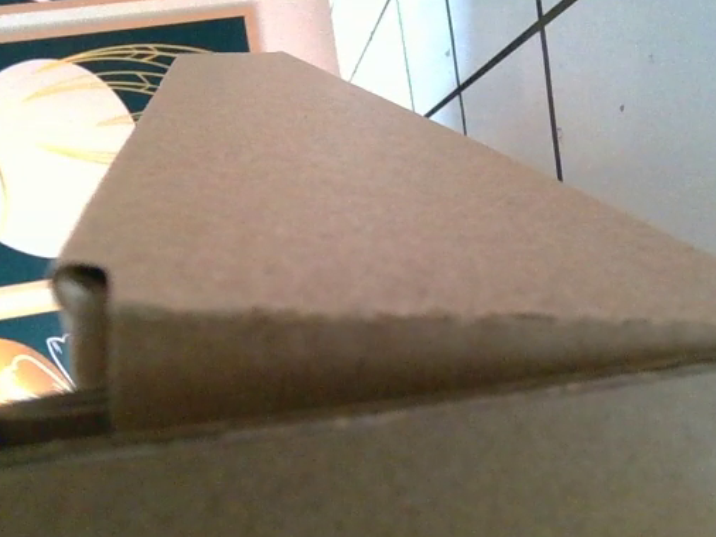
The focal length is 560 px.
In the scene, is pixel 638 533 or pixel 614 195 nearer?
pixel 638 533

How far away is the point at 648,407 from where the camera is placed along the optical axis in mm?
54

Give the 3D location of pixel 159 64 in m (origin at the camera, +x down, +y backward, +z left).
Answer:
(-0.270, -0.746, 0.263)

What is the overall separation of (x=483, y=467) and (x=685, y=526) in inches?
1.05

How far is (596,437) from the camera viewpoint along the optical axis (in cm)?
5.3

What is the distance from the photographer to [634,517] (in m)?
0.058

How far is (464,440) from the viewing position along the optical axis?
0.166 feet

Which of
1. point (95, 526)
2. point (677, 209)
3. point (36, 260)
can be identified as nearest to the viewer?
point (95, 526)

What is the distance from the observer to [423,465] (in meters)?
0.051

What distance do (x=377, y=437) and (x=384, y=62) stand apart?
0.477m

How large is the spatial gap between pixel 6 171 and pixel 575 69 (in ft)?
2.455

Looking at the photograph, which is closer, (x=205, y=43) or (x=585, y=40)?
(x=585, y=40)

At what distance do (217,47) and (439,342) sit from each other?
0.789m

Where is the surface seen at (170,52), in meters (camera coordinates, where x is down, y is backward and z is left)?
(-0.285, -0.747, 0.248)

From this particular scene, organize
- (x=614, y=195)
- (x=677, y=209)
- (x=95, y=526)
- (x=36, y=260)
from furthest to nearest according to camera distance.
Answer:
(x=36, y=260) > (x=614, y=195) > (x=677, y=209) > (x=95, y=526)

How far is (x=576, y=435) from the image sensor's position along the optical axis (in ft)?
0.173

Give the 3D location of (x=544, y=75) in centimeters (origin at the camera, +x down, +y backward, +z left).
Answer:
(-7.7, -22.8, -7.5)

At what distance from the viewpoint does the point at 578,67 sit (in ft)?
0.668

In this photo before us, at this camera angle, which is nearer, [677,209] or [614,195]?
[677,209]

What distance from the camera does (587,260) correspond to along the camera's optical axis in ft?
0.217

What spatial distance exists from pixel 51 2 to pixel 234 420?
0.852 meters

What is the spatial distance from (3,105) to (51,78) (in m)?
0.070

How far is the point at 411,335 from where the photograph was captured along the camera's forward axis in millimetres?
51
